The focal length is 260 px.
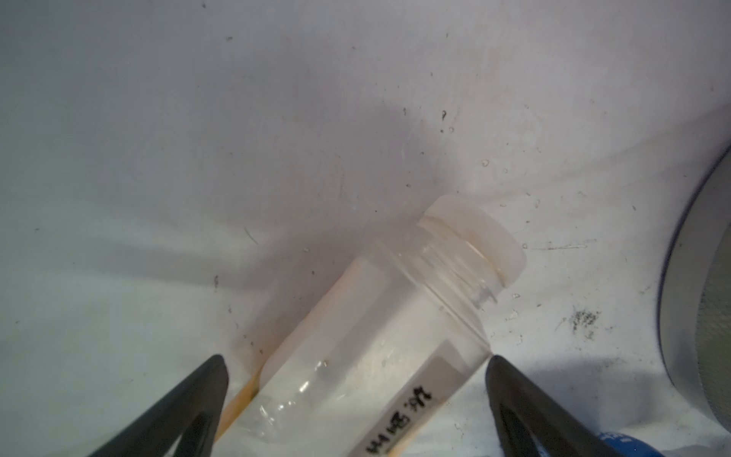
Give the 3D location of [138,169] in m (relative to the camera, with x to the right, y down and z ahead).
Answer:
(-0.091, -0.021, 0.106)

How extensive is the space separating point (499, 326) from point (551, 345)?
1.45 inches

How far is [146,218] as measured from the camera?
4.33 inches

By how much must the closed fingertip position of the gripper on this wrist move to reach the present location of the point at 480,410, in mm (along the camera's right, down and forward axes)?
(73, 52, 57)

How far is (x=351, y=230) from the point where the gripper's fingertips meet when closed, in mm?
56

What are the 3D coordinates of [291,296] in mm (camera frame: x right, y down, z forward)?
(-33, 33, 125)

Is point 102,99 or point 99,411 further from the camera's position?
point 99,411

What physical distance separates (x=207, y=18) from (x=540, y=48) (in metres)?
0.145

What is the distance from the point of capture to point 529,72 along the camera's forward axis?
12.0 cm

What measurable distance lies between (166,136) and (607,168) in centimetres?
21.1

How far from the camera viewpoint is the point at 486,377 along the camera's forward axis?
0.316 ft

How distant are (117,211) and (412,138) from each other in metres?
0.131

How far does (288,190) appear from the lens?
0.115 meters

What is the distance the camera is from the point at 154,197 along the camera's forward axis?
0.109 m

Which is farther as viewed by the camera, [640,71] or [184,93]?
[640,71]

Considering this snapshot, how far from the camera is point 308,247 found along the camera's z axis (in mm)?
121

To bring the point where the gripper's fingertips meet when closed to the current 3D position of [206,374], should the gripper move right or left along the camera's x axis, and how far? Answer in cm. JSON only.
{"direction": "left", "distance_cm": 4.8}

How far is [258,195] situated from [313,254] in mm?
35

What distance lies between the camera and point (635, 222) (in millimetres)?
141

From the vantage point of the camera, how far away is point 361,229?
0.123m

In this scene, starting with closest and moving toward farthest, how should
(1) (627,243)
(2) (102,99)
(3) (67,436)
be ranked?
(2) (102,99)
(3) (67,436)
(1) (627,243)

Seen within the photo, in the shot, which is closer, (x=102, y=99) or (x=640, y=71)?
(x=102, y=99)

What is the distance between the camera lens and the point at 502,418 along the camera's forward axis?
0.085m

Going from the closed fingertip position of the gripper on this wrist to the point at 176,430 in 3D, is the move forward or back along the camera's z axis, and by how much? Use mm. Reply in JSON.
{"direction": "back", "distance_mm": 25}

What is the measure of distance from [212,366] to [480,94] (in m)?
0.149

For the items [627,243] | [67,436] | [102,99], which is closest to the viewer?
[102,99]

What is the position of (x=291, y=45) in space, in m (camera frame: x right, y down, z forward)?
(-0.028, -0.069, 0.106)
